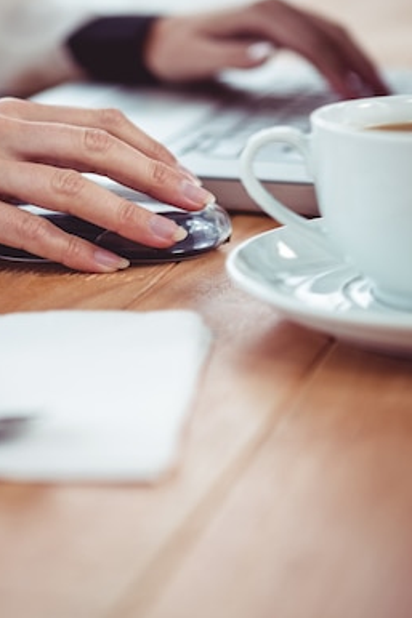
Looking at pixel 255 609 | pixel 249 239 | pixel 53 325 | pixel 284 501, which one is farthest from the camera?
pixel 249 239

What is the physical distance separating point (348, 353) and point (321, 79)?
0.71 metres

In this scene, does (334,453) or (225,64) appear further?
(225,64)

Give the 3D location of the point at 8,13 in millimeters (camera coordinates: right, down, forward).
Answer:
(-246, -369, 1378)

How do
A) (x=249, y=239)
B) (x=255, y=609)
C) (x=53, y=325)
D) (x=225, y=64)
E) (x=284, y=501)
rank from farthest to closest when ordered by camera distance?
(x=225, y=64) → (x=249, y=239) → (x=53, y=325) → (x=284, y=501) → (x=255, y=609)

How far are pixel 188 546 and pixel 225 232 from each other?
0.36m

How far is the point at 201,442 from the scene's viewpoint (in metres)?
0.46

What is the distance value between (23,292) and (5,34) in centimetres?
80

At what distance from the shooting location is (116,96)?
1.14 meters

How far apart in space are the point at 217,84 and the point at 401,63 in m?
0.29

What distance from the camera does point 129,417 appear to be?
0.46 metres

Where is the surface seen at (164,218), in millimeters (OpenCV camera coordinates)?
(-25, -55, 682)

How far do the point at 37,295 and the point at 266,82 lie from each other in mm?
615

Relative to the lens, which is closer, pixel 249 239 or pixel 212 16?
pixel 249 239

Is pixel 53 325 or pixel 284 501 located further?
pixel 53 325

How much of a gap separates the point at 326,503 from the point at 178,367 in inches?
4.9

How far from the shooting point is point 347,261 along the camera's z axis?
587 mm

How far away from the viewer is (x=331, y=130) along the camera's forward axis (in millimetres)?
547

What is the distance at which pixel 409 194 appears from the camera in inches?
20.6

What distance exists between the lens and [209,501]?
1.36ft

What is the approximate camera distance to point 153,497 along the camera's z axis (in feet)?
1.36

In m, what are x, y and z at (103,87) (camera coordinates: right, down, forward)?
(-0.11, -0.24, 1.20)

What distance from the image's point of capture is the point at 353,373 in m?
0.53
